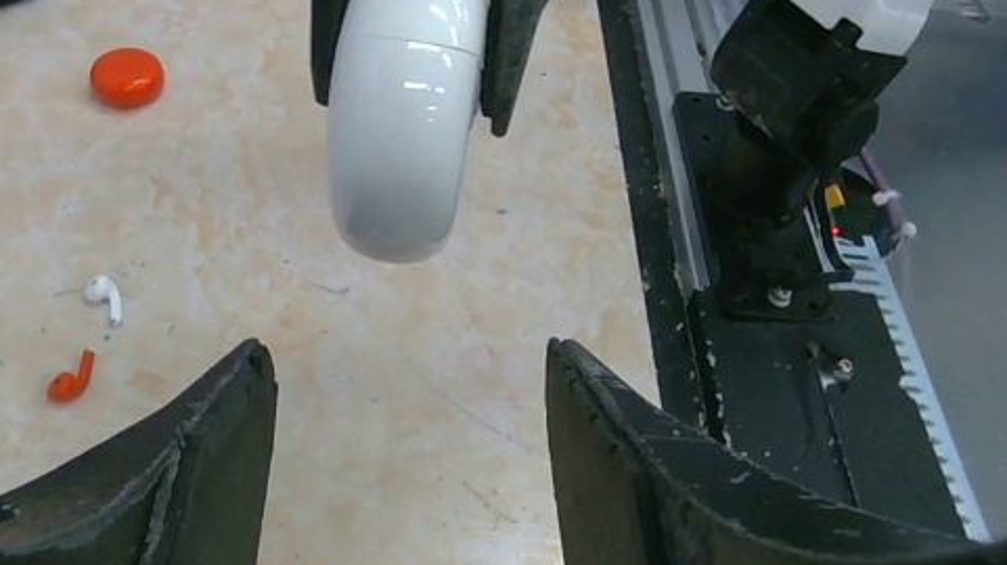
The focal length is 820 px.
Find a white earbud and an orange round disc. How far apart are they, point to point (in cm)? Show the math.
White earbud: at (99, 287), depth: about 45.4 cm
Orange round disc: at (128, 76), depth: about 55.0 cm
Difference across the image: about 14.0 cm
Depth difference = 55.0 - 45.4 = 9.6 cm
Total distance = sqrt(difference across the image^2 + depth difference^2) = sqrt(14.0^2 + 9.6^2) = 17.0 cm
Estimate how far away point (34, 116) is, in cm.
54.7
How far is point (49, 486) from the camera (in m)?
0.085
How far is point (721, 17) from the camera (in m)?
0.676
